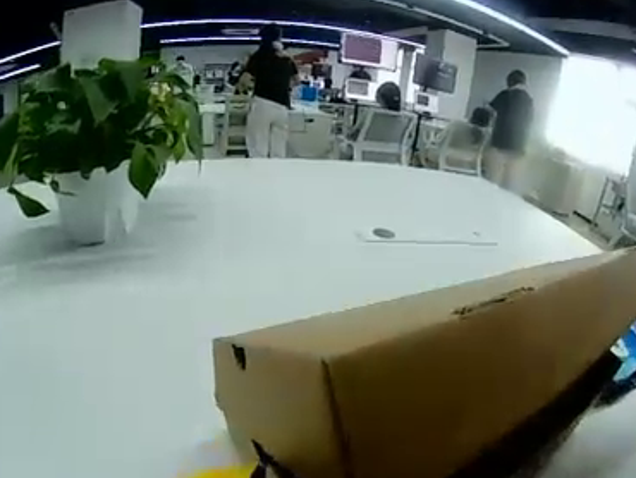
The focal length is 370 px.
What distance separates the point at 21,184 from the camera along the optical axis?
32.39 inches

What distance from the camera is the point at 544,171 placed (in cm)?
395.2

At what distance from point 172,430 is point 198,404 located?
0.033m

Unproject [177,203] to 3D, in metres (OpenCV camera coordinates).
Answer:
(-0.278, -0.077, 0.685)

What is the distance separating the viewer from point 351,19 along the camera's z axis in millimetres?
5498

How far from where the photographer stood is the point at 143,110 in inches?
18.15

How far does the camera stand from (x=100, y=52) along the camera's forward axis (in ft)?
13.381

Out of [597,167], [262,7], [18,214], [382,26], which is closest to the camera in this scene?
[18,214]

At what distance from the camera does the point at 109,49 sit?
412.5 cm

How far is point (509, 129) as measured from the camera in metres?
2.891

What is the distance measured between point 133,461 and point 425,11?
579.7 centimetres

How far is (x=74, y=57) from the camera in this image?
392.3 centimetres

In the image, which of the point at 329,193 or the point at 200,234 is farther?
the point at 329,193

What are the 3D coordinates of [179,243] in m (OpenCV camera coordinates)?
(-0.210, 0.002, 0.525)

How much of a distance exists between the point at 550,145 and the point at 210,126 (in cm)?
438.2

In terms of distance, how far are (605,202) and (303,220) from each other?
4.585m

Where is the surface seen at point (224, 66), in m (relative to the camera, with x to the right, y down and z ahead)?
(-1.669, -3.209, 5.931)

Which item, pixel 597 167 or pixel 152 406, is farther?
pixel 597 167

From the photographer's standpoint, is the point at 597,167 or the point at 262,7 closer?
the point at 597,167

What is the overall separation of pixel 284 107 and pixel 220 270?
2493 mm

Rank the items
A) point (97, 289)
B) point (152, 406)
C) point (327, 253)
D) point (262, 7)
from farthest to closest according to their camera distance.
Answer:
1. point (262, 7)
2. point (327, 253)
3. point (97, 289)
4. point (152, 406)

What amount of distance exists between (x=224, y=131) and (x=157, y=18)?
398.5 centimetres

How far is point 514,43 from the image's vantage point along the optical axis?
4.504 metres
